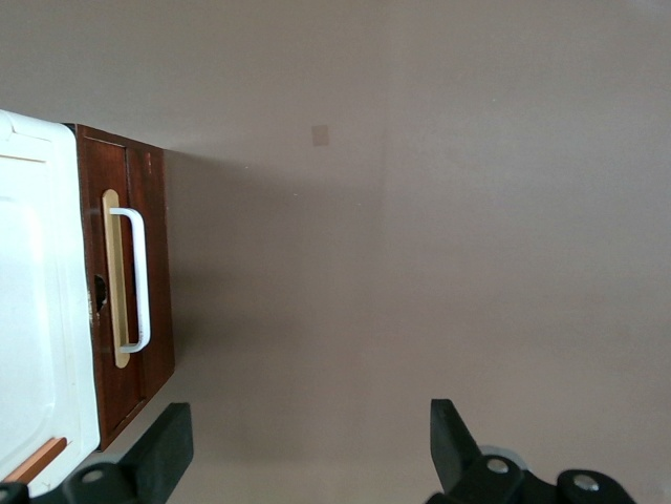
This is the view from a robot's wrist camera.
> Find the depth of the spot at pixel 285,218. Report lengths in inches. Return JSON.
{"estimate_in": 24.0}
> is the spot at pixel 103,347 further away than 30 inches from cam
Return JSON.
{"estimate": false}
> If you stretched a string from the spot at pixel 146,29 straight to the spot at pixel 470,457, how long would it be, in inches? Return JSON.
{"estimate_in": 26.0}
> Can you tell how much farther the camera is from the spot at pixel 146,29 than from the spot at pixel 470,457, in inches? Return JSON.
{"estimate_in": 17.8}
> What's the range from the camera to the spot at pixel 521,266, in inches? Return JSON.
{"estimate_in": 24.7}
